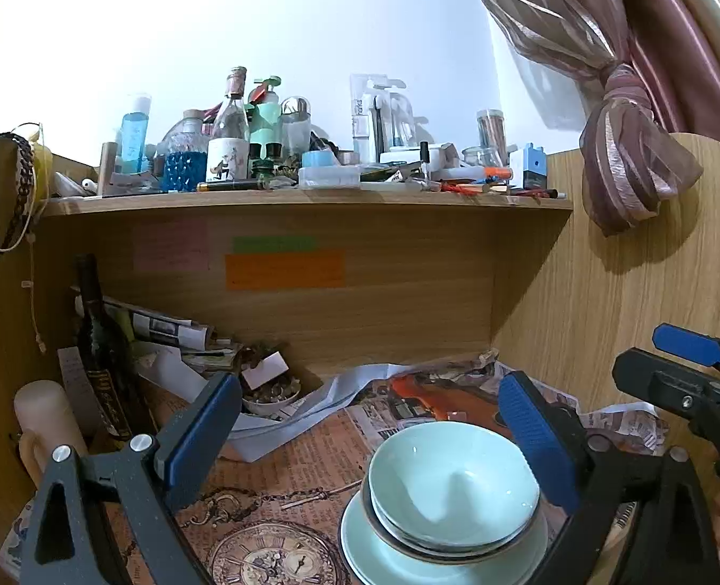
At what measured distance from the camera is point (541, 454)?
0.242 ft

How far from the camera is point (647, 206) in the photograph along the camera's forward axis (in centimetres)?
23.2

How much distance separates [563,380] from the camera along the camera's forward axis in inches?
17.93

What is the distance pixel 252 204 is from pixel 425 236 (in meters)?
0.366

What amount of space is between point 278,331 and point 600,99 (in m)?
0.677

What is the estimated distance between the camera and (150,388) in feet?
1.166

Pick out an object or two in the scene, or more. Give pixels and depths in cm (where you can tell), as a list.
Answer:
- pale green plate [424, 574]
- knotted curtain [632, 161]: 22.1 cm
- worktop [285, 476]: 36.1 cm

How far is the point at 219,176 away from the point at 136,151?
18.0 centimetres

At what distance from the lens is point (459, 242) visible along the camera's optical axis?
619mm

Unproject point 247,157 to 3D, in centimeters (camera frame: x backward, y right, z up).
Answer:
(-34.9, -13.4, 15.8)

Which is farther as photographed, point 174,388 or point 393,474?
point 174,388

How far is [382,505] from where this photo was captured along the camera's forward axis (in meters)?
0.202

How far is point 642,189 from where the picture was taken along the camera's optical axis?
22.2 cm

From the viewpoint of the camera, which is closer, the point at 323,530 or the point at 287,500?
the point at 323,530

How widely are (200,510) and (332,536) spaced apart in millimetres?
152

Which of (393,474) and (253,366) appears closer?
(393,474)

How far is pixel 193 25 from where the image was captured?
0.418m

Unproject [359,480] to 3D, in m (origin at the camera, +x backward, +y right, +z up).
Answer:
(-0.353, -0.002, -0.229)
